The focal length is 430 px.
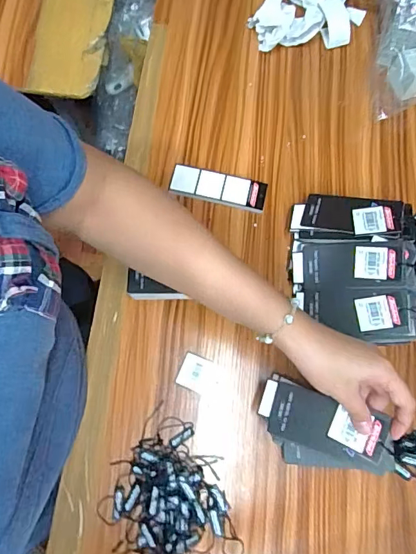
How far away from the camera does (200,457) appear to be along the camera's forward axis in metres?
0.480

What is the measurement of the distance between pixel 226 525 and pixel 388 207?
0.377 m

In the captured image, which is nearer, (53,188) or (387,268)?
(53,188)

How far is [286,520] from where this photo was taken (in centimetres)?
46.9

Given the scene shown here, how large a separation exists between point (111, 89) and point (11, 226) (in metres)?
0.545

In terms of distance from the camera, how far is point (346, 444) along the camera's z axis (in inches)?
16.33

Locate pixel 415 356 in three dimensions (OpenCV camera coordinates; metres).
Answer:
(0.239, 0.089, 0.505)

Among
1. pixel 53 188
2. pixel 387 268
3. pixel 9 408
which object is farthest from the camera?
pixel 387 268

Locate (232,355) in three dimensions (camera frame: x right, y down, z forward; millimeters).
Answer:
(28, 87, 508)

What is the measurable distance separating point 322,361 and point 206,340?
0.545 ft

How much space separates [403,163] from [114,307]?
0.423 metres

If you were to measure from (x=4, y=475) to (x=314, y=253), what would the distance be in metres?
0.367

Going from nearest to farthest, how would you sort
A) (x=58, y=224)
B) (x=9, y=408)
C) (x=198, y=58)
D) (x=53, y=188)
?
1. (x=9, y=408)
2. (x=53, y=188)
3. (x=58, y=224)
4. (x=198, y=58)

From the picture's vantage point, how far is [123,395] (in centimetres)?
49.3

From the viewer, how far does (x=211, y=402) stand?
49.5 centimetres

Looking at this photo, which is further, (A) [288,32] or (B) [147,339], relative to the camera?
(A) [288,32]

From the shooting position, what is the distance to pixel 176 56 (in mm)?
622

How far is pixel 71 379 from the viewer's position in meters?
0.395

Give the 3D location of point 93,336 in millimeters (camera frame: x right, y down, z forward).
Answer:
(-128, 64, 498)

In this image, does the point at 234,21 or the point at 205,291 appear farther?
the point at 234,21

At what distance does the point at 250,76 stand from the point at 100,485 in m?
0.547

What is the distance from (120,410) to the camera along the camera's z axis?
1.604 ft

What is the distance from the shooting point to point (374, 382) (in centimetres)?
38.1
